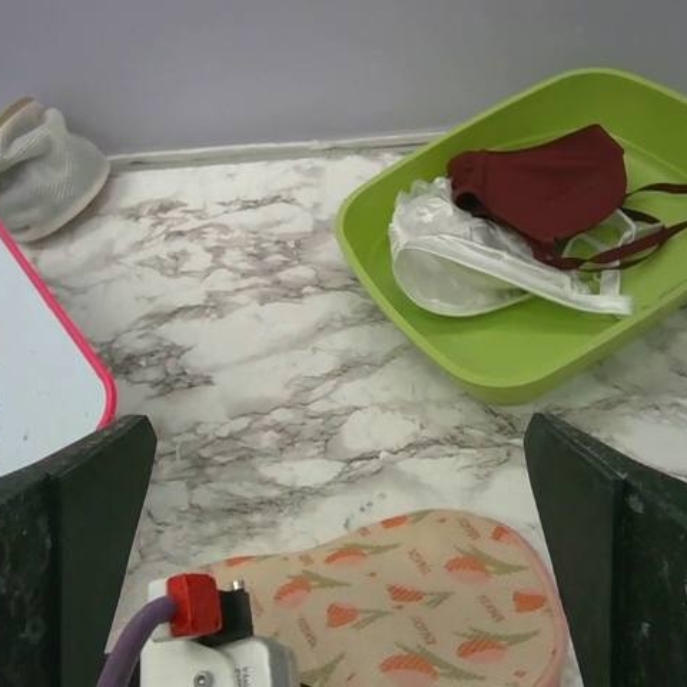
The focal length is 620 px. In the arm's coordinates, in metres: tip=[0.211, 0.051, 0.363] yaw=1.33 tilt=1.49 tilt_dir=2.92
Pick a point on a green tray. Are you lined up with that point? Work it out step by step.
Green tray: at (513, 351)
Spot straight below the gripper: (451, 650)
Offset right in the image ≈ 0.074 m
Offset up in the image ≈ 0.247 m
Image right, in the arm's axes = (cos(yaw), sin(yaw)) = (cos(1.33), sin(1.33)) = (0.238, 0.971)
Image up, in the arm's axes = (-sin(yaw), cos(yaw)) = (-0.971, 0.238)
Move = offset right · image right + offset up · image up = 0.074 · (0.238, 0.971) + 0.247 · (-0.971, 0.238) = (-0.222, 0.131) m
New position = tip + move = (0.211, 0.051) + (-0.222, 0.131) = (-0.011, 0.182) m
Distance to move = √((-0.222)² + 0.131²) = 0.258 m
Lined up (within 0.02 m)? 0.258 ≥ 0.02, so no
